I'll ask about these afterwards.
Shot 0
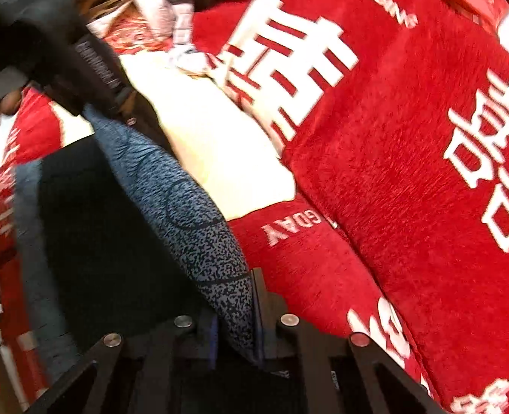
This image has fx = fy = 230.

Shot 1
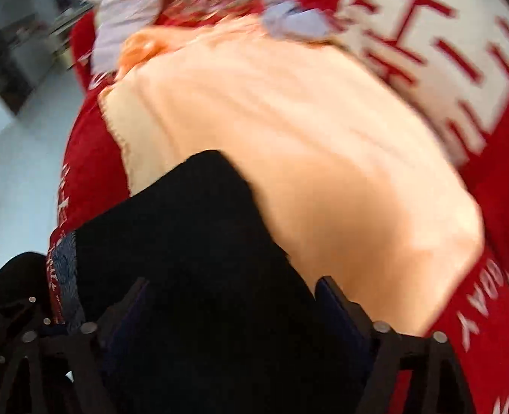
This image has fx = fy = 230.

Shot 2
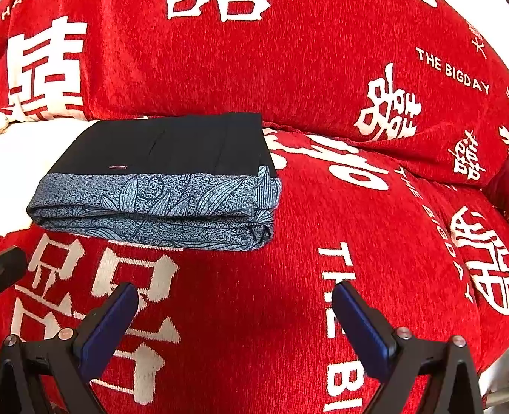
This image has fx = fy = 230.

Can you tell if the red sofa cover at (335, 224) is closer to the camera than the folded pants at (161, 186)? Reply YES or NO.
NO

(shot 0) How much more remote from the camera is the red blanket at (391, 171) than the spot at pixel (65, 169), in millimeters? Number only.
93

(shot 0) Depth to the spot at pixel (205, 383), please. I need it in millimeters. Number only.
150

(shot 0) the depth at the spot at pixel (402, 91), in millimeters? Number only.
285

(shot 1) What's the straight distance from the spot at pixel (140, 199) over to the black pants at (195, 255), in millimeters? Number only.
68

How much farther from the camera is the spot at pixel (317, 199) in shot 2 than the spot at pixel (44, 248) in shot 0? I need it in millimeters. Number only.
142

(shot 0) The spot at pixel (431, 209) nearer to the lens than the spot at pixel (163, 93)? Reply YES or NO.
YES

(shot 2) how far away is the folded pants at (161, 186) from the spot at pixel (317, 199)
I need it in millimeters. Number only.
200

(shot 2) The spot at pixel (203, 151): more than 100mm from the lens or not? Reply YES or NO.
YES

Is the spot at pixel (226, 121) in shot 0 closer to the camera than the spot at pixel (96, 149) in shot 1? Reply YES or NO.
NO

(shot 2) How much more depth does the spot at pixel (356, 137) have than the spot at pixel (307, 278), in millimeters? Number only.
253

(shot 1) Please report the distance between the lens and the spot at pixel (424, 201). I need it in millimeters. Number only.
197

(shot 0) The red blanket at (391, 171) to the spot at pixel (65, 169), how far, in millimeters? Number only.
440

